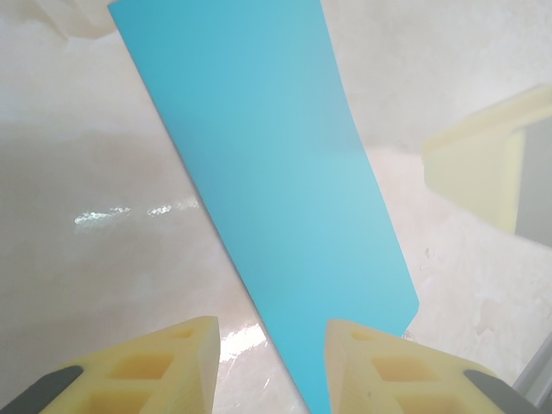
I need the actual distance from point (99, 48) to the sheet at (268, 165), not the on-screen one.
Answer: approximately 7.2 centimeters
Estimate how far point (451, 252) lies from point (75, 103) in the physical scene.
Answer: approximately 23.2 centimeters
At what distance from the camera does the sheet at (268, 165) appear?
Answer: approximately 14.2 centimeters
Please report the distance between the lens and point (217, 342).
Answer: approximately 9.2 centimeters
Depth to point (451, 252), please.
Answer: approximately 23.0 centimeters
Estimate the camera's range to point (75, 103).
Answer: approximately 10.0 centimeters
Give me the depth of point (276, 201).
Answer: approximately 14.3 centimeters
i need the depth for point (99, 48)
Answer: approximately 10.4 centimeters
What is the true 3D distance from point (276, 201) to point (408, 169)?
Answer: approximately 10.2 centimeters
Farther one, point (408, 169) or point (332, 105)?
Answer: point (408, 169)
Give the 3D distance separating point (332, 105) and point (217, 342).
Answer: approximately 12.2 centimeters
